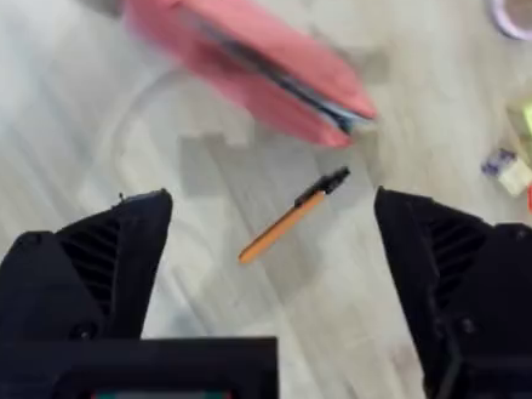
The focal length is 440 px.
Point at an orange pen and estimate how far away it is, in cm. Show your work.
Location: (290, 216)
Edge pixels: (239, 261), (345, 167)
Apparent size = sqrt((345 - 239)^2 + (261 - 167)^2) = 142 px
True size: about 14.5 cm
Depth = focal length * true size / apparent size = 440 * 14.5 / 142 = 44.9 cm
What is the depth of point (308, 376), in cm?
51.3
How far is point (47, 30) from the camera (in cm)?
38.7
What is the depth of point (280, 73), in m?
0.328
